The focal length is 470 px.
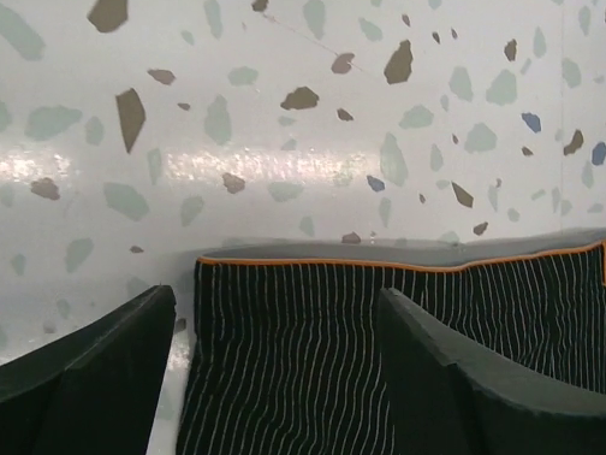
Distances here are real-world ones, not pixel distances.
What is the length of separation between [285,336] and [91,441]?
139 millimetres

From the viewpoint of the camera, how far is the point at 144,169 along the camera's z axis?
204mm

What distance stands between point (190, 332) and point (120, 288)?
37 millimetres

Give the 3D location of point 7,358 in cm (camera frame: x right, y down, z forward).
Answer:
(-12.1, 5.3, 19.0)

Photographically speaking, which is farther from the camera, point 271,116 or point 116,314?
point 271,116

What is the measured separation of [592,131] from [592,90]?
0.082 feet

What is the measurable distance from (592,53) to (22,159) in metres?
0.317

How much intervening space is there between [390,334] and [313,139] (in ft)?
0.396

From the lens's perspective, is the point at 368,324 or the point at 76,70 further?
the point at 368,324

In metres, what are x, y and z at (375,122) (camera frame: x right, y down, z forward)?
(0.037, -0.054, 0.239)

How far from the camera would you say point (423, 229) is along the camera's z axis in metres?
0.251

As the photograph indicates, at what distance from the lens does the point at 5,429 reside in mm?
63

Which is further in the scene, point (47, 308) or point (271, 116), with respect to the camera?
point (271, 116)

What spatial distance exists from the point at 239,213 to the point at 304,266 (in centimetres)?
4.0

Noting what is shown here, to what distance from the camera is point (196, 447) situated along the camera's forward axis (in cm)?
21.5

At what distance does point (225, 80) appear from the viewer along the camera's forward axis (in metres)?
0.213

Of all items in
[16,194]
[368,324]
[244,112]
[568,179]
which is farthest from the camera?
[568,179]

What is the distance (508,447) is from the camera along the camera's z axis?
0.201ft

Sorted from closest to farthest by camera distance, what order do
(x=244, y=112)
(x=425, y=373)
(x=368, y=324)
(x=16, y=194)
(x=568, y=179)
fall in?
(x=425, y=373) → (x=16, y=194) → (x=244, y=112) → (x=368, y=324) → (x=568, y=179)

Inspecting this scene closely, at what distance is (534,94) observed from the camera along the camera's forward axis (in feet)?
0.890

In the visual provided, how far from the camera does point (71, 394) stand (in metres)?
0.081

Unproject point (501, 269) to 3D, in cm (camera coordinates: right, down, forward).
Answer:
(11.1, 2.3, 26.1)

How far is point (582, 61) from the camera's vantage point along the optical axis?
28.2 centimetres
